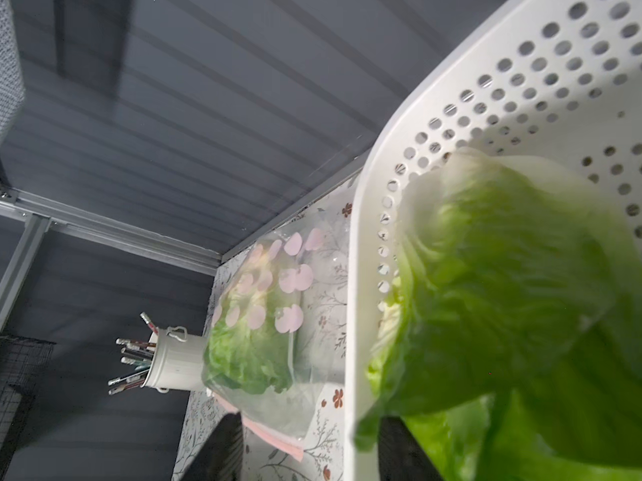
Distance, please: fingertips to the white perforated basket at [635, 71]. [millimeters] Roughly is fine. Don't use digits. two hundred twenty millimetres
